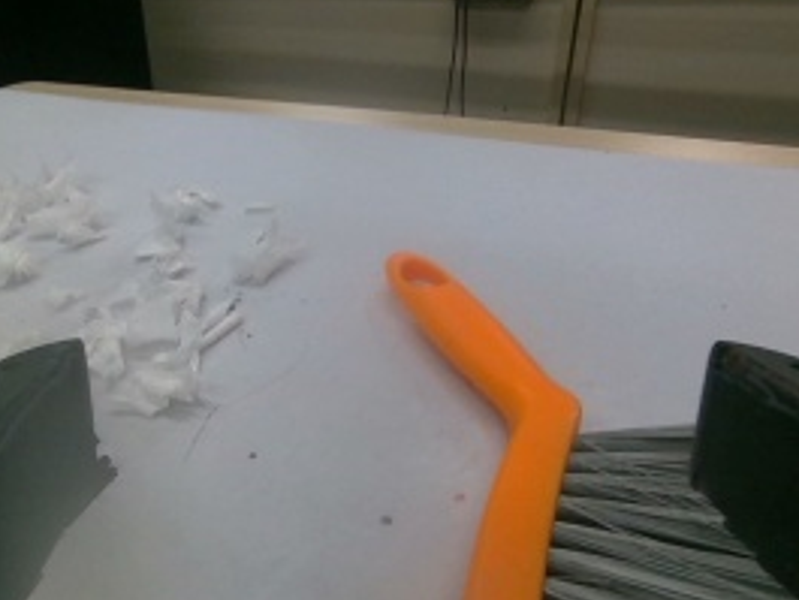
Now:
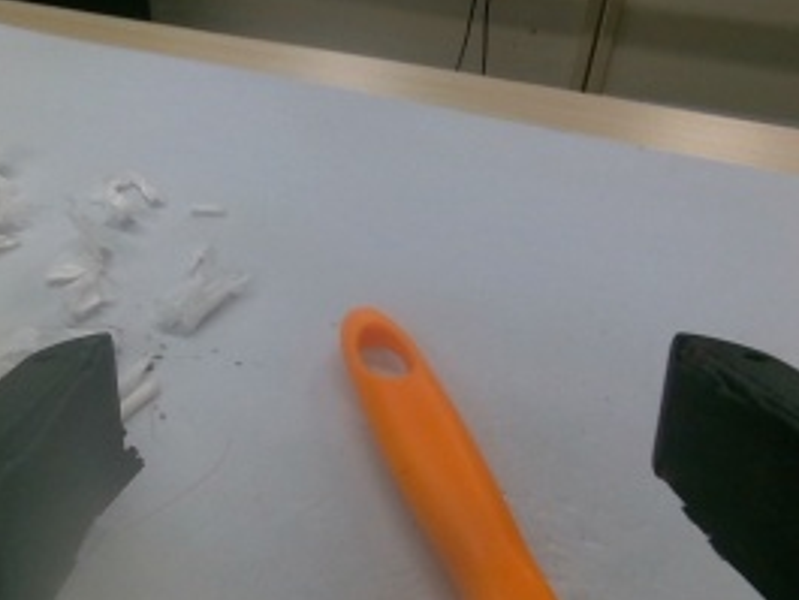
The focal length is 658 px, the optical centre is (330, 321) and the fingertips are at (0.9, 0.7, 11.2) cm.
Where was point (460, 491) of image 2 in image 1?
[496, 353]
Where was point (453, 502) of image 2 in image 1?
[492, 360]
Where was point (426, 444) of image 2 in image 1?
[465, 329]
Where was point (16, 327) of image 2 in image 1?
[119, 284]
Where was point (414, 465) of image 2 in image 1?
[456, 339]
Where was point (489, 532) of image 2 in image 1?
[523, 374]
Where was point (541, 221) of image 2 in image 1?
[538, 202]
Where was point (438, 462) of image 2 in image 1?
[477, 338]
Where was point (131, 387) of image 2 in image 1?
[217, 319]
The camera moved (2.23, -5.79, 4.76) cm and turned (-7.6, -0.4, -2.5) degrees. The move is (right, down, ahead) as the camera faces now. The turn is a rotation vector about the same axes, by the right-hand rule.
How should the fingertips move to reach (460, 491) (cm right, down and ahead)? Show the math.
Match in image 1: (496, 353)
Lens distortion: small
With the camera's turn undone = (496, 353) rotated by (7.6, 0.4, 2.5) degrees = (502, 273)
Parallax in y = 273 - 491 = -218 px
Pixels from centre = 273 - 321 = -48 px
Depth = (focal length * move down - pixels from centre * move ahead) / parallax = (658 * (-5.79) - (-48) * 4.76) / (-218) = (-3809.82 - (-228.48)) / (-218) = -3581.34 / (-218) = 16.4 cm
Right of the camera = (x - centre x) * depth / focal length = (460 - 330) * 16.4 / 658 = 3.2 cm
Down from the camera = (y - centre y) * depth / focal length = (491 - 321) * 16.4 / 658 = 4.2 cm
Offset = (right, down, depth) - fingertips = (3.2, 4.2, 16.4) - (0.9, 0.7, 11.2) = (2.3, 3.5, 5.2) cm
Between the fingers? no
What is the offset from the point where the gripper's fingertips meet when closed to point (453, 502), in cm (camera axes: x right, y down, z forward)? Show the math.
Match in image 1: (492, 360)
Lens distortion: small
With the camera's turn undone = (492, 360) rotated by (7.6, 0.4, 2.5) degrees = (497, 280)
Parallax in y = 280 - 502 = -222 px
Pixels from centre = 280 - 321 = -41 px
Depth = (focal length * move down - pixels from centre * move ahead) / parallax = (658 * (-5.79) - (-41) * 4.76) / (-222) = (-3809.82 - (-195.16)) / (-222) = -3614.66 / (-222) = 16.3 cm
Right of the camera = (x - centre x) * depth / focal length = (453 - 330) * 16.3 / 658 = 3.0 cm
Down from the camera = (y - centre y) * depth / focal length = (502 - 321) * 16.3 / 658 = 4.5 cm
Offset = (right, down, depth) - fingertips = (3.0, 4.5, 16.3) - (0.9, 0.7, 11.2) = (2.1, 3.8, 5.1) cm
Between the fingers? no
